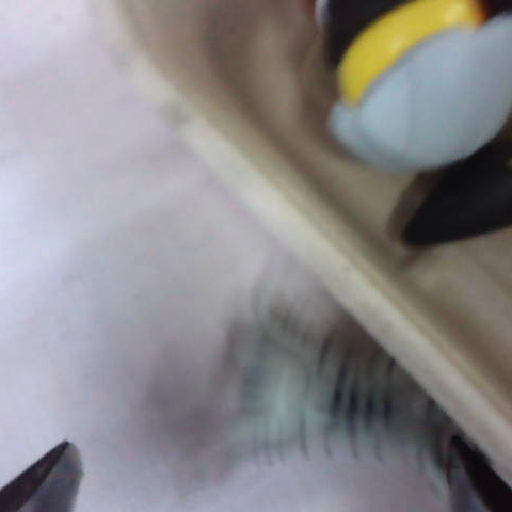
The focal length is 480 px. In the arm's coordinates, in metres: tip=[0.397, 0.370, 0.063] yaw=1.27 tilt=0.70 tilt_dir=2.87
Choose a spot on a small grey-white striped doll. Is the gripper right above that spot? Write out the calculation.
Small grey-white striped doll: at (316, 400)
Where the gripper would land: (276, 422)
Offset right in the picture ≈ 0.010 m
Offset up in the picture ≈ 0.005 m
Picture right, in the arm's axes = (cos(yaw), sin(yaw)) = (cos(1.27), sin(1.27)) = (0.296, 0.955)
Picture up, in the arm's axes = (-sin(yaw), cos(yaw)) = (-0.955, 0.296)
Move = offset right * picture right + offset up * picture up = 0.010 * (0.296, 0.955) + 0.005 * (-0.955, 0.296) = (-0.002, 0.011) m
New position = tip + move = (0.397, 0.370) + (-0.002, 0.011) = (0.395, 0.381) m
Length of the move = sqrt((-0.002)^2 + 0.011^2) = 0.011 m
Lined up (within 0.02 m)? 0.011 < 0.02, so yes
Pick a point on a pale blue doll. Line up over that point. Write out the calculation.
Pale blue doll: at (433, 96)
Where the gripper would land: (276, 422)
Offset right in the picture ≈ 0.030 m
Offset up in the picture ≈ 0.064 m
Picture right, in the arm's axes = (cos(yaw), sin(yaw)) = (cos(1.27), sin(1.27)) = (0.296, 0.955)
Picture up, in the arm's axes = (-sin(yaw), cos(yaw)) = (-0.955, 0.296)
Move = offset right * picture right + offset up * picture up = 0.030 * (0.296, 0.955) + 0.064 * (-0.955, 0.296) = (-0.052, 0.048) m
New position = tip + move = (0.397, 0.370) + (-0.052, 0.048) = (0.345, 0.418) m
Length of the move = sqrt((-0.052)^2 + 0.048^2) = 0.071 m
Lined up before the move (within 0.02 m)? 0.071 >= 0.02, so no
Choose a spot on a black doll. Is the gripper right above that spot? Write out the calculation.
Black doll: at (476, 204)
Where the gripper would land: (276, 422)
Offset right in the picture ≈ 0.043 m
Offset up in the picture ≈ 0.049 m
Picture right, in the arm's axes = (cos(yaw), sin(yaw)) = (cos(1.27), sin(1.27)) = (0.296, 0.955)
Picture up, in the arm's axes = (-sin(yaw), cos(yaw)) = (-0.955, 0.296)
Move = offset right * picture right + offset up * picture up = 0.043 * (0.296, 0.955) + 0.049 * (-0.955, 0.296) = (-0.034, 0.056) m
New position = tip + move = (0.397, 0.370) + (-0.034, 0.056) = (0.363, 0.426) m
Length of the move = sqrt((-0.034)^2 + 0.056^2) = 0.066 m
Lined up (within 0.02 m)? 0.066 >= 0.02, so no
